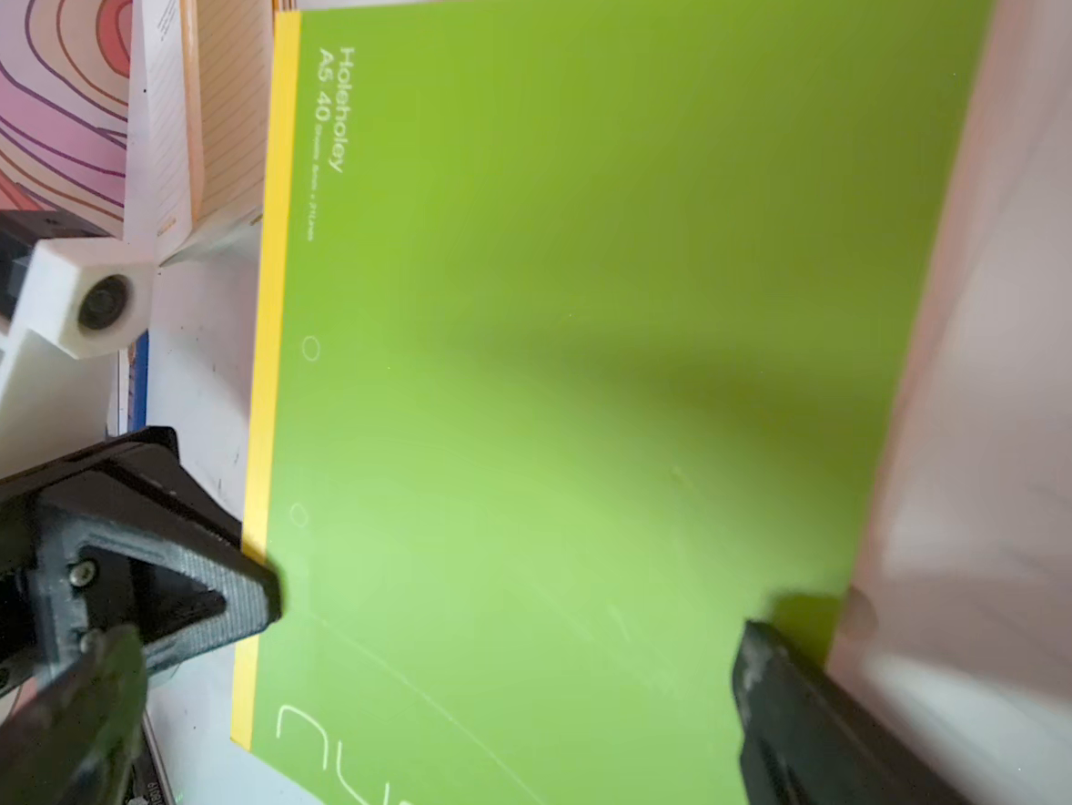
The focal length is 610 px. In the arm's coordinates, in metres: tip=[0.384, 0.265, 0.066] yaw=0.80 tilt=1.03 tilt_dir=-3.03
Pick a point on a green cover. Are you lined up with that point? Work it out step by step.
Green cover: at (598, 250)
Where the gripper would land if lowered straight down: (620, 605)
Gap right in the picture ~ 0.002 m
Gap up in the picture ~ 0.065 m
Picture right, in the arm's axes = (cos(yaw), sin(yaw)) = (cos(0.80), sin(0.80)) = (0.697, 0.717)
Picture up, in the arm's axes = (-sin(yaw), cos(yaw)) = (-0.717, 0.697)
Move = gap right * picture right + gap up * picture up = 0.002 * (0.697, 0.717) + 0.065 * (-0.717, 0.697) = (-0.045, 0.047) m
Target = tip + move = (0.384, 0.265) + (-0.045, 0.047) = (0.339, 0.312) m
Distance to move = sqrt((-0.045)**2 + 0.047**2) = 0.065 m
Lined up (within 0.02 m)? 0.065 >= 0.02, so no
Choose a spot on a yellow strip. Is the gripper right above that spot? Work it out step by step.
Yellow strip: at (283, 102)
Where the gripper would land if lowered straight down: (620, 605)
Gap right in the picture ~ -0.078 m
Gap up in the picture ~ 0.112 m
Picture right, in the arm's axes = (cos(yaw), sin(yaw)) = (cos(0.80), sin(0.80)) = (0.697, 0.717)
Picture up, in the arm's axes = (-sin(yaw), cos(yaw)) = (-0.717, 0.697)
Move = gap right * picture right + gap up * picture up = -0.078 * (0.697, 0.717) + 0.112 * (-0.717, 0.697) = (-0.135, 0.022) m
Target = tip + move = (0.384, 0.265) + (-0.135, 0.022) = (0.249, 0.287) m
Distance to move = sqrt((-0.135)**2 + 0.022**2) = 0.137 m
Lined up (within 0.02 m)? 0.137 >= 0.02, so no
